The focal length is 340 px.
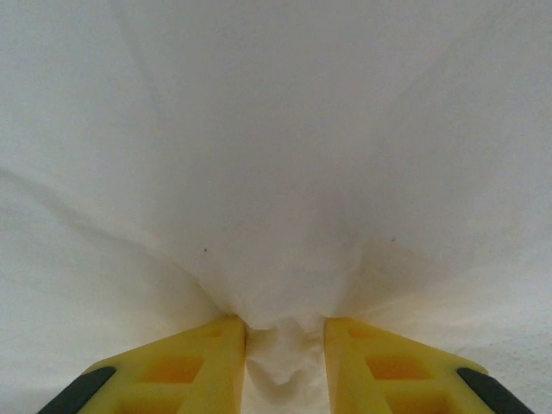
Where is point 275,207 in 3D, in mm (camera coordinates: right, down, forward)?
(-1, 0, 78)

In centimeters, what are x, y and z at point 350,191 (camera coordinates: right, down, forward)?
(1.6, -0.4, 7.7)

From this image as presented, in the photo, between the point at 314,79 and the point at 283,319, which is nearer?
the point at 314,79

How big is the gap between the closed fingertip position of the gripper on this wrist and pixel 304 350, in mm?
10

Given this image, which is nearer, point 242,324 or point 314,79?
point 314,79

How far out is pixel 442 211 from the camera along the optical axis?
78mm

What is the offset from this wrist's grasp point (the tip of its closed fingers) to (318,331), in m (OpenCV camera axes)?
(0.010, 0.000, 0.002)

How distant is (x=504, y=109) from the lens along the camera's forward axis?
0.225 feet

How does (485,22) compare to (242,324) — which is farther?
(242,324)

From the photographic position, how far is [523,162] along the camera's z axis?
2.87 inches

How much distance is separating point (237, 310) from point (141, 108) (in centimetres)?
5.8

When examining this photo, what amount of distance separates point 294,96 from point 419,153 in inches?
1.17

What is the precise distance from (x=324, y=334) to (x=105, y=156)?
6.9 centimetres

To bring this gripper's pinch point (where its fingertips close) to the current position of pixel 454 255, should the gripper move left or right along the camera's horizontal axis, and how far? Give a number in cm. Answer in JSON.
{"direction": "right", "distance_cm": 4.2}

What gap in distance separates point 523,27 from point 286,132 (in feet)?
0.16

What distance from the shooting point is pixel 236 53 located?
0.06 metres

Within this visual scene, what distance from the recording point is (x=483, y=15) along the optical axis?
6.2cm

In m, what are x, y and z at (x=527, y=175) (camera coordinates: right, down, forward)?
(0.055, -0.007, 0.074)

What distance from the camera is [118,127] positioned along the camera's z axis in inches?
2.78

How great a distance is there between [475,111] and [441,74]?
0.01 m

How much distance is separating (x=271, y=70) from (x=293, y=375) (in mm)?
85

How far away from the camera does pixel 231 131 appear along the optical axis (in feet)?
0.23

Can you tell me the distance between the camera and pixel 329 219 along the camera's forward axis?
7.9cm

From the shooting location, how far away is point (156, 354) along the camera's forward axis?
0.07 metres
